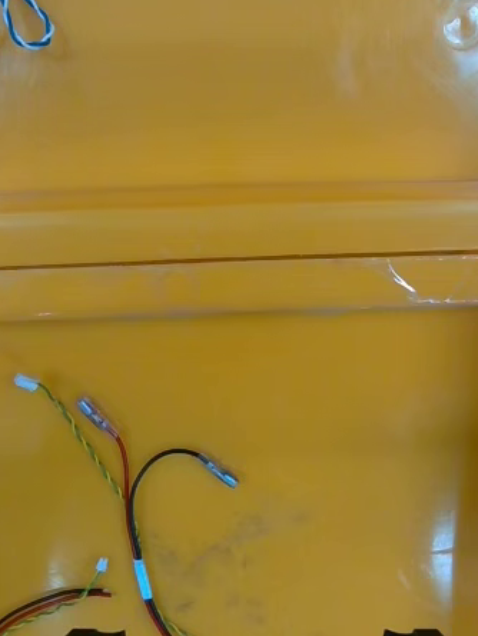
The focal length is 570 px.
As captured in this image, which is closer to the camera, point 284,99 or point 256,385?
point 284,99

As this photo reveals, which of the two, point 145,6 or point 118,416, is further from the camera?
point 118,416

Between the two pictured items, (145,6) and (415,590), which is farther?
(415,590)

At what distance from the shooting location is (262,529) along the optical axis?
25.9 centimetres

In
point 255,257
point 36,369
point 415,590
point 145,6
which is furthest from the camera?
point 415,590

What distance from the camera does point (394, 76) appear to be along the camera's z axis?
21.7 cm

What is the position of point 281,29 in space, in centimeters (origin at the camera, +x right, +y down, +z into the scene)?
(1.5, -10.3, 21.2)

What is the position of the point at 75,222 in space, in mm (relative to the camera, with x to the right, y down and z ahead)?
(-46, -26, 163)

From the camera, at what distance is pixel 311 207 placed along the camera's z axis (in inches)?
6.51

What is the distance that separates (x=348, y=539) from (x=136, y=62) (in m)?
0.22

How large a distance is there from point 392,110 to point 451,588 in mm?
227

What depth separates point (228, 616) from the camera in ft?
0.89

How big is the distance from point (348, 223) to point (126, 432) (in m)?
0.14

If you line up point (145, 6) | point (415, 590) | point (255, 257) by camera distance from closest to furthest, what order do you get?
point (255, 257), point (145, 6), point (415, 590)

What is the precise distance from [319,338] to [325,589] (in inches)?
5.14

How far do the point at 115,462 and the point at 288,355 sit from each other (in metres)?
0.09

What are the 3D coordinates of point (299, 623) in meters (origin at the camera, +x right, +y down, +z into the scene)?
(0.031, 0.156, 0.273)

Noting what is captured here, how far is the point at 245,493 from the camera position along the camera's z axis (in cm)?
25.5

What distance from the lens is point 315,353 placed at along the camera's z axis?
24.0 cm

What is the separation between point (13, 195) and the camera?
22.1cm

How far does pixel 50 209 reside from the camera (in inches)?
6.94

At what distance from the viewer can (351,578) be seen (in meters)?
0.27

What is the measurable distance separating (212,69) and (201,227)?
8.2 cm
